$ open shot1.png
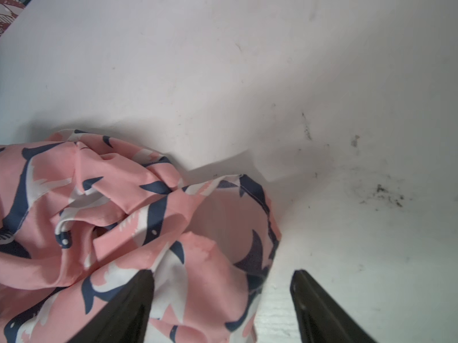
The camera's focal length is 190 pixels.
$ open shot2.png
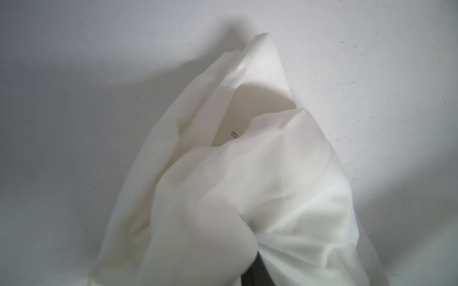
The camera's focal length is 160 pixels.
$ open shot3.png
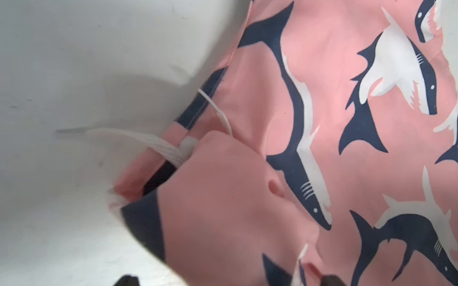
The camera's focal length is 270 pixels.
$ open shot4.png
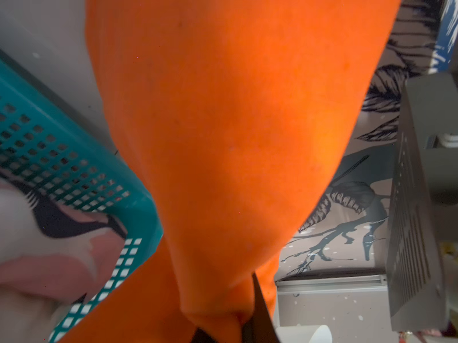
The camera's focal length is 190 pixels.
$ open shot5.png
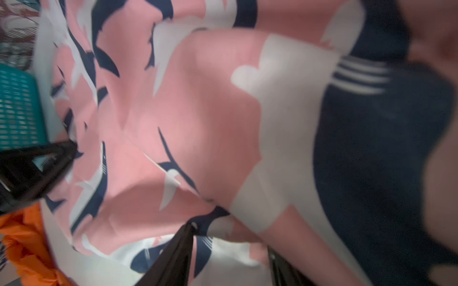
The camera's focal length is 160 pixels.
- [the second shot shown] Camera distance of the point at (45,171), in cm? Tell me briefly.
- The point at (45,171) sits about 7 centimetres away.
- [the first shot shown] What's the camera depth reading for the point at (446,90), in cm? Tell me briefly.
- Depth: 12 centimetres.
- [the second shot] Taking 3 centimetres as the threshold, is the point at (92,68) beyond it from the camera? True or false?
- True.
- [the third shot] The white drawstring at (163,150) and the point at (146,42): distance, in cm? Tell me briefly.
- Close to 5 centimetres.
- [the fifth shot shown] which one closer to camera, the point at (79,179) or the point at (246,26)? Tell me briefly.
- The point at (246,26), it seems.
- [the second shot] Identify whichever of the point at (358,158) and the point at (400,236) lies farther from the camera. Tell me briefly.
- The farther one is the point at (400,236).
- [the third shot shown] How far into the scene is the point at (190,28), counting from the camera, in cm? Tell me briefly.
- Maybe 15 centimetres.
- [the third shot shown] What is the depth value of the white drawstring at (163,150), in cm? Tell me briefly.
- Depth: 14 centimetres.
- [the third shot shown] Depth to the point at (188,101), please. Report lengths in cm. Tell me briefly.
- Around 15 centimetres.
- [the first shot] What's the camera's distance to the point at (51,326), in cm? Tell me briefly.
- 15 centimetres or so.
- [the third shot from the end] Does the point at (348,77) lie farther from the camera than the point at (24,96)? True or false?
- True.
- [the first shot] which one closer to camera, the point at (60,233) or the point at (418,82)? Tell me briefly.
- The point at (418,82) is nearer.
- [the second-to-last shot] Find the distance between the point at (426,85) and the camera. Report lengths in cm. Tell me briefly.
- I'd estimate 11 centimetres.
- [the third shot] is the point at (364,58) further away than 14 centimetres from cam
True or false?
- True.
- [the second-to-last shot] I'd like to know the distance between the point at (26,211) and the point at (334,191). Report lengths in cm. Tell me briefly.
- That's roughly 38 centimetres.
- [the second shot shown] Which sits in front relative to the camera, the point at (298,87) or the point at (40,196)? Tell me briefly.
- The point at (40,196) is the nearer one.
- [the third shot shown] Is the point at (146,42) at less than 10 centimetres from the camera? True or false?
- False.
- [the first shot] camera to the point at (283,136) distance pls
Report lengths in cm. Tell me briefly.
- That's 16 centimetres.
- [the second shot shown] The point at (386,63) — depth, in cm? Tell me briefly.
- 14 centimetres.
